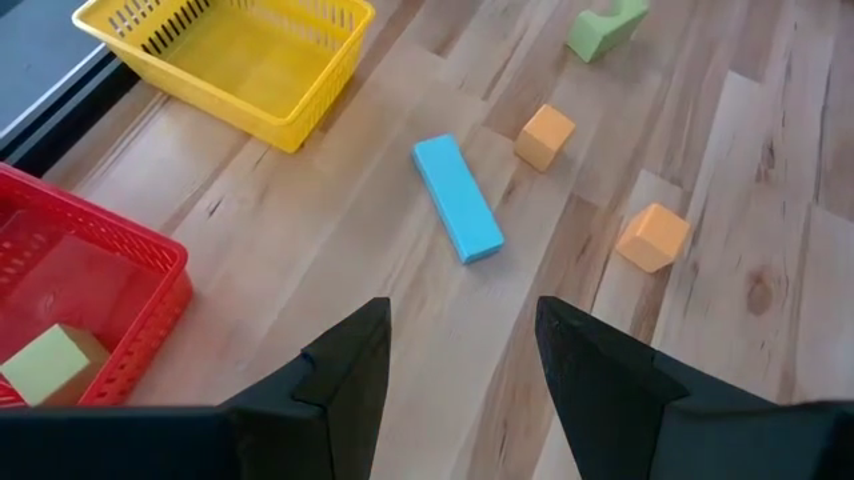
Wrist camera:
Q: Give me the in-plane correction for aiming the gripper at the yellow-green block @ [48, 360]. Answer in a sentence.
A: Adjust 202 millimetres to the left and 73 millimetres down.
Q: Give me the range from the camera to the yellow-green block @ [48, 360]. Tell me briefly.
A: Looks like 215 millimetres.
